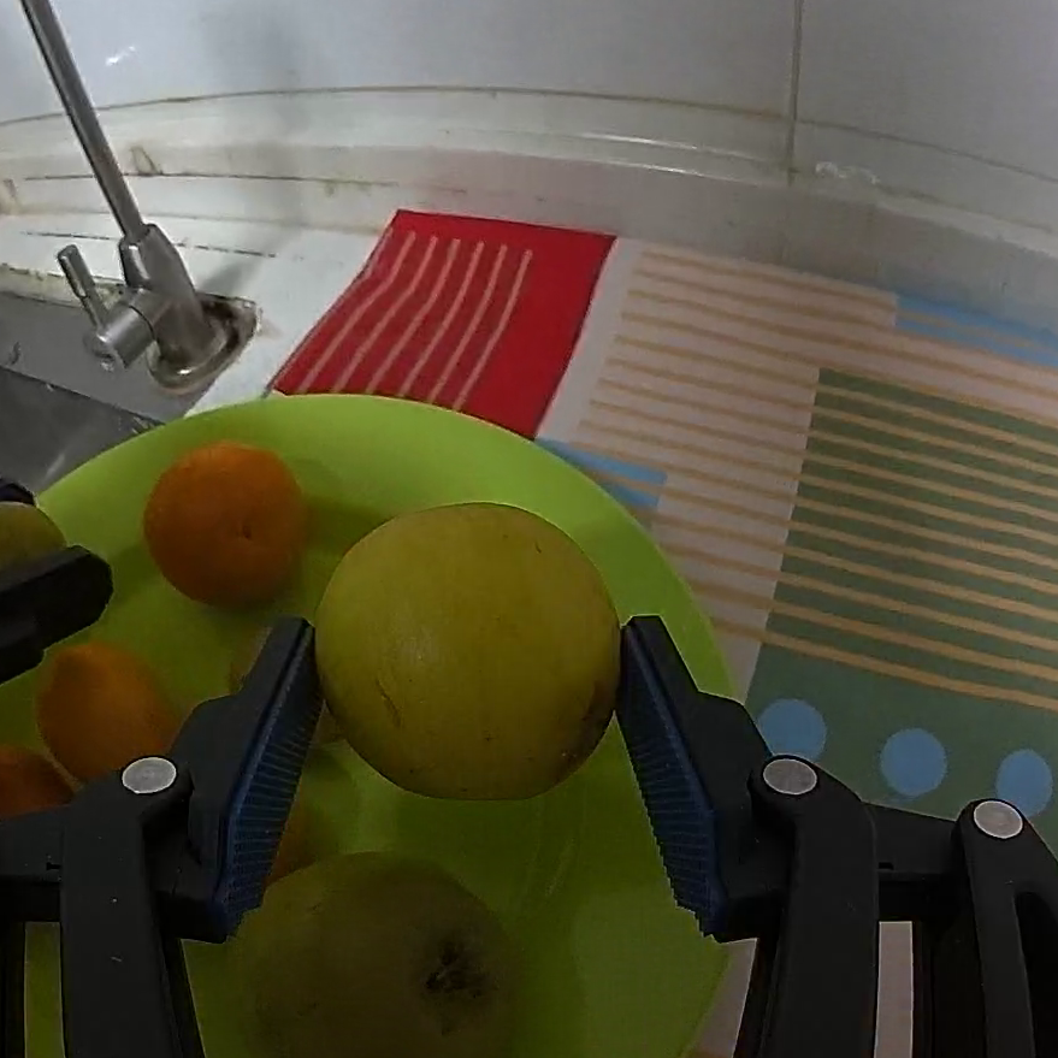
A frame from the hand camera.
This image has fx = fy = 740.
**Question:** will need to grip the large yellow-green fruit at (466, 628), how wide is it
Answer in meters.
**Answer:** 0.045 meters

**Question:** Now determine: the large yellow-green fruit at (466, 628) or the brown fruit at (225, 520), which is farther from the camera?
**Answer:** The brown fruit

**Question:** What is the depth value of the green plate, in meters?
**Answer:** 0.107 meters

